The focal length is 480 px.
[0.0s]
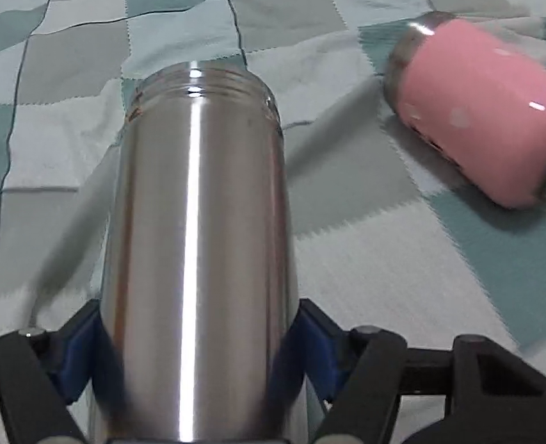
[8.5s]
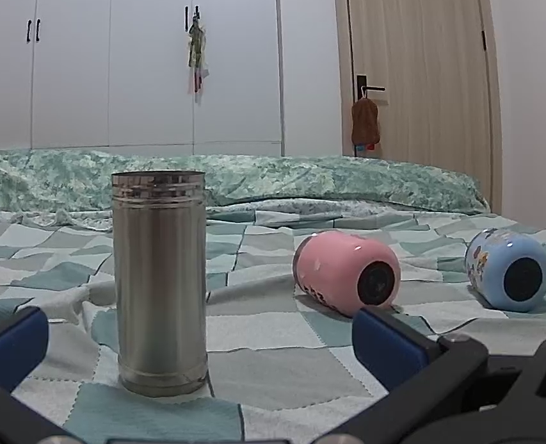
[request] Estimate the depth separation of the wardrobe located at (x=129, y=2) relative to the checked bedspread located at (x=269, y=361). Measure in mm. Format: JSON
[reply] {"value_mm": 1871}
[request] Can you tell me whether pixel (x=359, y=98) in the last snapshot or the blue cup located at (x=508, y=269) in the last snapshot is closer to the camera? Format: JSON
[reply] {"value": "blue cup located at (x=508, y=269) in the last snapshot"}
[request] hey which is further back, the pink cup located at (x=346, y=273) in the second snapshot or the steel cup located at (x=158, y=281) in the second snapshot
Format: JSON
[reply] {"value": "pink cup"}
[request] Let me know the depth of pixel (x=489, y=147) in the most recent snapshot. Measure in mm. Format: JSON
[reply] {"value_mm": 2473}
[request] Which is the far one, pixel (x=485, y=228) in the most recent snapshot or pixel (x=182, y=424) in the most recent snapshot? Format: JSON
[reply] {"value": "pixel (x=485, y=228) in the most recent snapshot"}
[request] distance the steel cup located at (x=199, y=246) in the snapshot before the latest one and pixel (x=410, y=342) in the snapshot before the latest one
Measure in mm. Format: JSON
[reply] {"value_mm": 136}
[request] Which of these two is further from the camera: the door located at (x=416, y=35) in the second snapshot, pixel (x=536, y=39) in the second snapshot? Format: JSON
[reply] {"value": "door located at (x=416, y=35) in the second snapshot"}
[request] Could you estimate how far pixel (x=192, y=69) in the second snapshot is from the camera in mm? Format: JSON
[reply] {"value_mm": 2292}
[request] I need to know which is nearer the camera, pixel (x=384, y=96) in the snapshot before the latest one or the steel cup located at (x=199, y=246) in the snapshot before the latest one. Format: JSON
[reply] {"value": "steel cup located at (x=199, y=246) in the snapshot before the latest one"}
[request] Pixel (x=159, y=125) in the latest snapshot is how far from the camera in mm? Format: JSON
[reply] {"value_mm": 2308}
